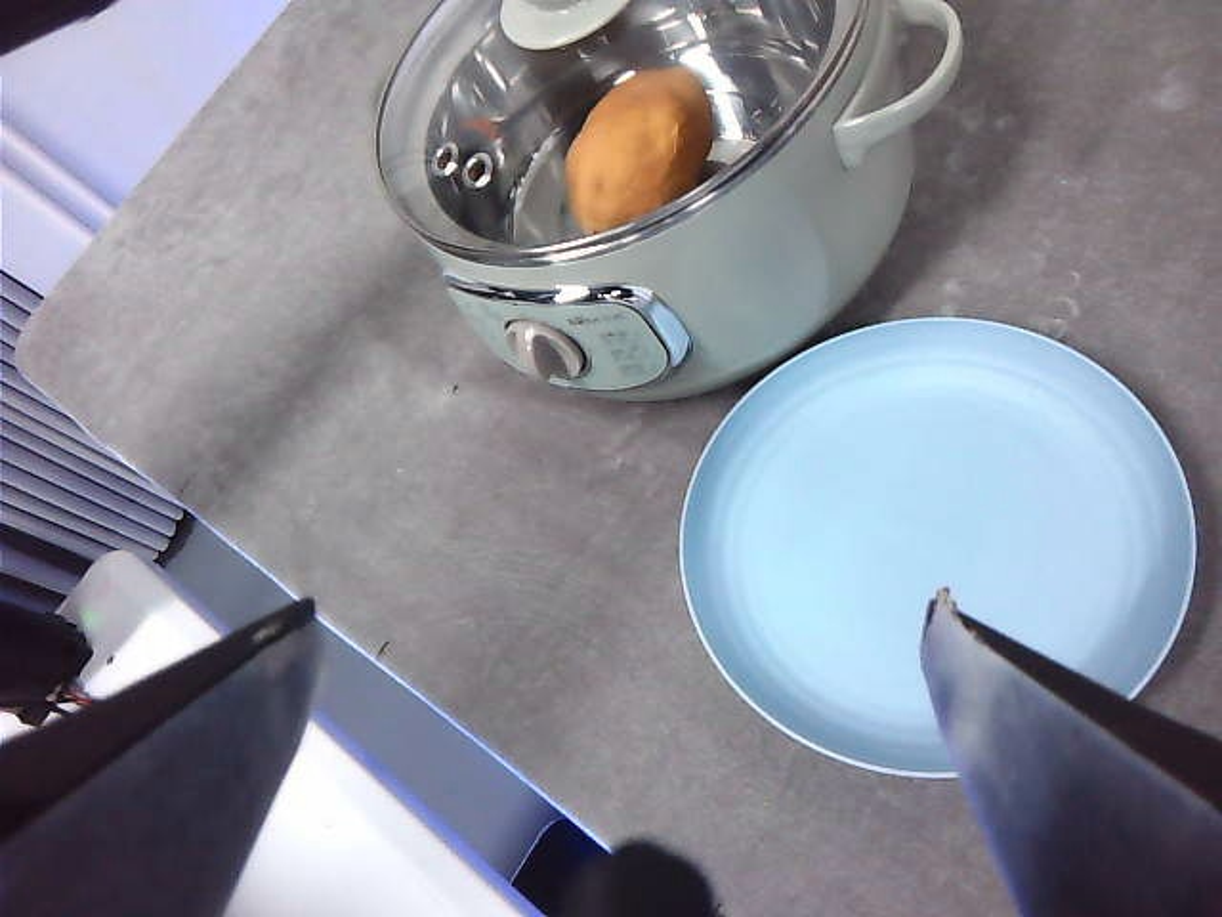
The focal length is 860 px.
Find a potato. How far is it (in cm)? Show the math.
Location: (638, 151)
Endpoints: (567, 180), (709, 109)
Span in pixels = √((709 − 567)² + (180 − 109)²) = 159 px
Real span ≈ 7.8 cm
Distance = focal length × real span / span in pixels = 860 × 7.8 / 159 = 42.2 cm
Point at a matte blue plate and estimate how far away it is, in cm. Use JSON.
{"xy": [919, 457], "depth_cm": 38.7}
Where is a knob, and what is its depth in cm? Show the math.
Location: (548, 354)
Endpoints: (507, 333), (583, 372)
Span in pixels = √((583 − 507)² + (372 − 333)²) = 85 px
Real span ≈ 3.9 cm
Distance = focal length × real span / span in pixels = 860 × 3.9 / 85 = 39.5 cm
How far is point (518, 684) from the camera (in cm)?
42.0
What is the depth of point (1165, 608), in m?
0.32
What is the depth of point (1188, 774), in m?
0.08
